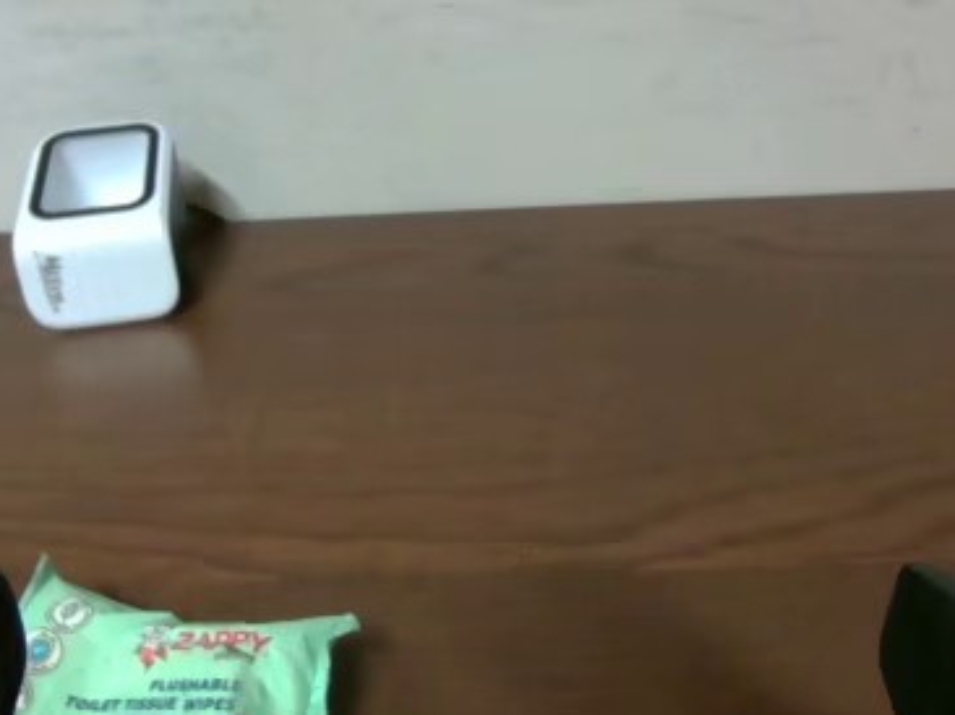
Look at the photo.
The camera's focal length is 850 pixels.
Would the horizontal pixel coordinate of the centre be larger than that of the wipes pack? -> yes
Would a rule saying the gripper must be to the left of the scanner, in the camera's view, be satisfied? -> no
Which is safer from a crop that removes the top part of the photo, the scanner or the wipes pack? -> the wipes pack
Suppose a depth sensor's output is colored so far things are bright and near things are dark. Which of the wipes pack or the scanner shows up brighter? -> the scanner
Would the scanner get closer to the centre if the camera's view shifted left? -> yes
